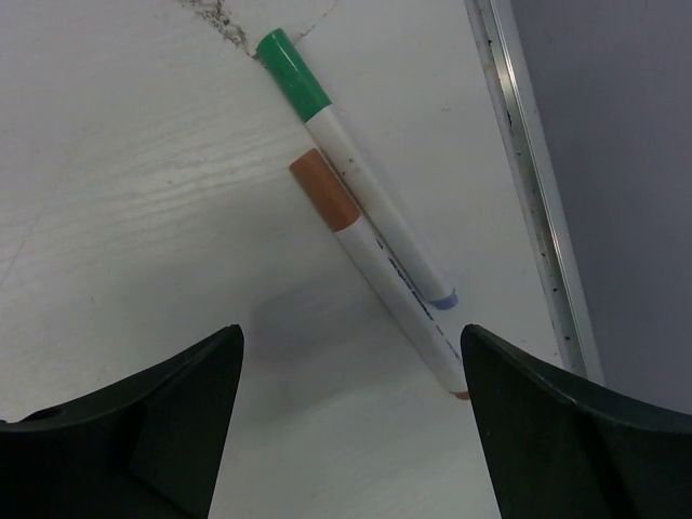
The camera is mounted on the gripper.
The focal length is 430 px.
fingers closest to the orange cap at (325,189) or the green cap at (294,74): the orange cap
